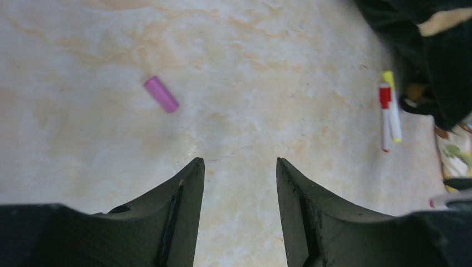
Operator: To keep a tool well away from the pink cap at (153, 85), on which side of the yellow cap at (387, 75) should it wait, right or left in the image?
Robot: Right.
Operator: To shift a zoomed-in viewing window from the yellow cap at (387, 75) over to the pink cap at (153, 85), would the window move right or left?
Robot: Left.
